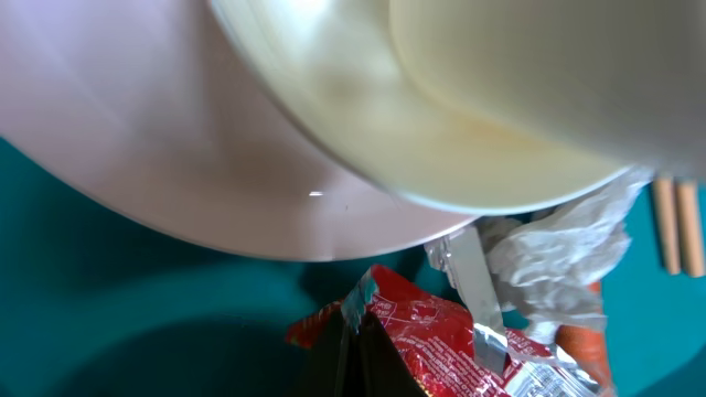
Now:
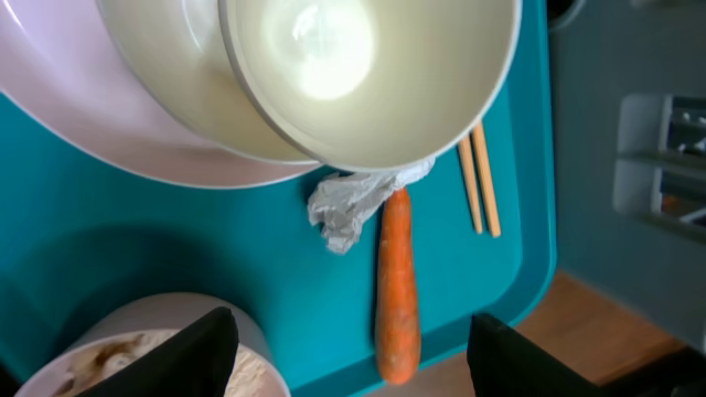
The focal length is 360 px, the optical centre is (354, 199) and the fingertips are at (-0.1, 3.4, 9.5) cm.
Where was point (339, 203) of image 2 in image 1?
[553, 265]
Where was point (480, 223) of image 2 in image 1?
[675, 261]
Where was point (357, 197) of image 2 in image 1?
[578, 253]
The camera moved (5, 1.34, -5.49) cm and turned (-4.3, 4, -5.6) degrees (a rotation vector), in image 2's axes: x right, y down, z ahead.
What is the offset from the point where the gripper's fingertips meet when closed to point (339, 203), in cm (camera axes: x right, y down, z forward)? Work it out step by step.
Same point in image 1: (553, 265)
Lens distortion: small
With the camera's turn undone = (553, 265) rotated by (4.3, -4, 5.6) degrees = (514, 253)
Parallax in x = 514 − 339 = 175 px
Pixels from centre = 514 − 354 = 160 px
Depth = (focal length × move right − pixels from centre × move ahead) / parallax = (360 × 5 − 160 × (-5.49)) / 175 = (1800 − (-878.4)) / 175 = 2678.4 / 175 = 15.3 cm
Right of the camera = (x − centre x) × depth / focal length = (339 − 354) × 15.3 / 360 = -0.6 cm
Down from the camera = (y − centre y) × depth / focal length = (203 − 199) × 15.3 / 360 = 0.2 cm
From the fingertips = (right, down, depth) − fingertips = (-0.6, 0.2, 15.3) − (-0.1, 3.4, 9.5) = (-0.5, -3.2, 5.8) cm
Between the fingers? no
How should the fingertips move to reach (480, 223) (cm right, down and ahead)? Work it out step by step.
Same point in image 1: (675, 261)
Lens distortion: small
With the camera's turn undone = (675, 261) rotated by (4.3, -4, 5.6) degrees = (623, 259)
Parallax in x = 623 − 480 = 143 px
Pixels from centre = 623 − 354 = 269 px
Depth = (focal length × move right − pixels from centre × move ahead) / parallax = (360 × 5 − 269 × (-5.49)) / 143 = (1800 − (-1476.81)) / 143 = 3276.81 / 143 = 22.9 cm
Right of the camera = (x − centre x) × depth / focal length = (480 − 354) × 22.9 / 360 = 8.0 cm
Down from the camera = (y − centre y) × depth / focal length = (223 − 199) × 22.9 / 360 = 1.5 cm
From the fingertips = (right, down, depth) − fingertips = (8.0, 1.5, 22.9) − (-0.1, 3.4, 9.5) = (8.1, -1.9, 13.4) cm
Between the fingers? no
